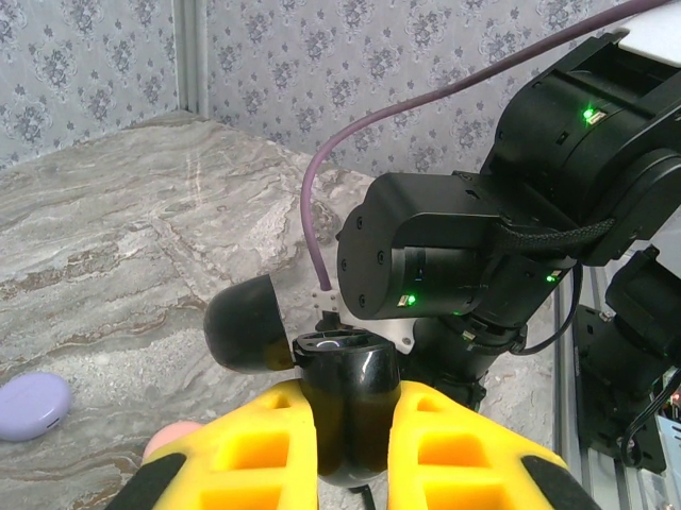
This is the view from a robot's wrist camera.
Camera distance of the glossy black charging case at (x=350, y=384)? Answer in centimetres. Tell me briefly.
Approximately 7.9 cm.
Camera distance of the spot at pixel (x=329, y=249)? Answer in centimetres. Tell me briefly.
Approximately 52.2 cm.
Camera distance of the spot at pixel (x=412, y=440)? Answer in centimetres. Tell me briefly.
Approximately 6.6 cm.
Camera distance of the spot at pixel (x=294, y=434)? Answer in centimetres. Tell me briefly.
Approximately 6.9 cm.
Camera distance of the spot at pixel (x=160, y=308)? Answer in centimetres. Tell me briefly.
Approximately 40.0 cm.
